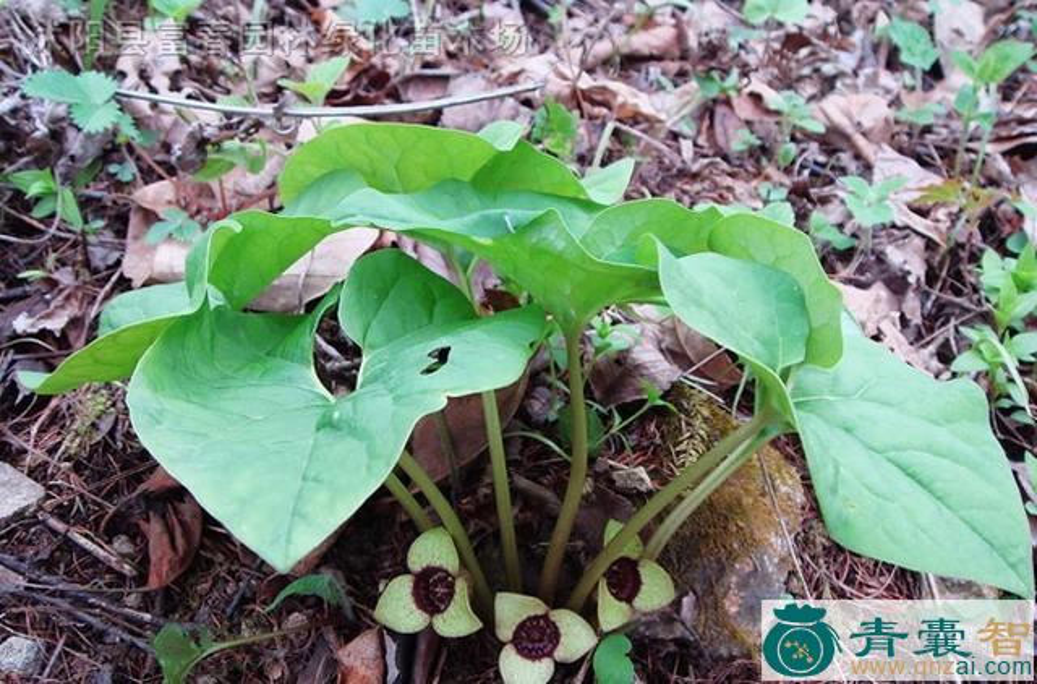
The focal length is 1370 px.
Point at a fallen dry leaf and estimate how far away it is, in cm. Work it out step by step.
Pixel: (169, 527)
Opposite edges: (161, 467), (170, 582)
Apparent size = √((170 − 161)² + (582 − 467)²) = 115 px
True size ≈ 5.3 cm
Depth = focal length × true size / apparent size = 1370 × 5.3 / 115 = 63.1 cm
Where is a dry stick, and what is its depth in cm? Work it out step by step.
Pixel: (332, 109)
Opposite edges: (115, 96), (543, 86)
Apparent size = √((543 − 115)² + (96 − 86)²) = 428 px
True size ≈ 22.3 cm
Depth = focal length × true size / apparent size = 1370 × 22.3 / 428 = 71.4 cm
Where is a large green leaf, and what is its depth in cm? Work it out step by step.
Pixel: (292, 422)
Opposite edges: (153, 454), (541, 331)
Apparent size = √((541 − 153)² + (454 − 331)²) = 407 px
True size ≈ 14.4 cm
Depth = focal length × true size / apparent size = 1370 × 14.4 / 407 = 48.5 cm
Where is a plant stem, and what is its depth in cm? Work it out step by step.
Pixel: (496, 454)
Opposite edges: (454, 250), (519, 590)
Apparent size = √((519 − 454)² + (590 − 250)²) = 346 px
True size ≈ 14.6 cm
Depth = focal length × true size / apparent size = 1370 × 14.6 / 346 = 57.8 cm
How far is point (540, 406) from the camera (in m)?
0.66
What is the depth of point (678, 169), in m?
0.86
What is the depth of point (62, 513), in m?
0.64
